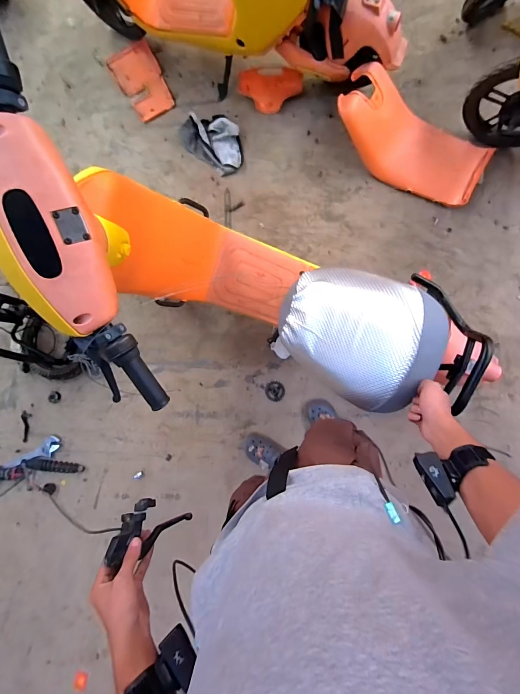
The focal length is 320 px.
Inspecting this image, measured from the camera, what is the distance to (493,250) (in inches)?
51.97

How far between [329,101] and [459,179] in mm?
682

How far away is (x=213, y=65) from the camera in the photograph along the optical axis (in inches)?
60.62

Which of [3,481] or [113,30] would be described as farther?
[113,30]

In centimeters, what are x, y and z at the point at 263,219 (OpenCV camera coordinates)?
(1.5, -58.3, 145.8)

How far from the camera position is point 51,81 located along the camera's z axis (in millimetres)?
1627

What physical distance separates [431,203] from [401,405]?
1.154 meters

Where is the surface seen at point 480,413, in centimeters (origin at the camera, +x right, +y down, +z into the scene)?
(88.7, 26.9, 128.4)

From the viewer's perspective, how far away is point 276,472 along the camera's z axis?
54.1 cm

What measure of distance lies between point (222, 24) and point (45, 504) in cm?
214.3

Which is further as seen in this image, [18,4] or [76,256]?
[18,4]

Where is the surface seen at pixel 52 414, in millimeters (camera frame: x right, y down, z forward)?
(-915, 297, 1409)

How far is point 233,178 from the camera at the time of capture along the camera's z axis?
1.494 metres

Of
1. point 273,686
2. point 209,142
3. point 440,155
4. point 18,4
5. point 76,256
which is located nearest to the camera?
point 273,686

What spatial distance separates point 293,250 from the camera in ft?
4.707

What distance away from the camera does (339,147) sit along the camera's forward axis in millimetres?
1448

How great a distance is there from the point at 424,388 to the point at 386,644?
0.430m

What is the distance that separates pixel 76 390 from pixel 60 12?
6.157ft

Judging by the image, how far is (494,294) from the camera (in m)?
1.306

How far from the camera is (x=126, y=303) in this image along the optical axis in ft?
4.684

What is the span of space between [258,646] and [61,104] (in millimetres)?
2228

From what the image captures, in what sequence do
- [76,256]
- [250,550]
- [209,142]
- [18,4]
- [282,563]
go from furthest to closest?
[18,4] > [209,142] > [76,256] > [250,550] > [282,563]

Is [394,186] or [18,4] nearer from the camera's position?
[394,186]
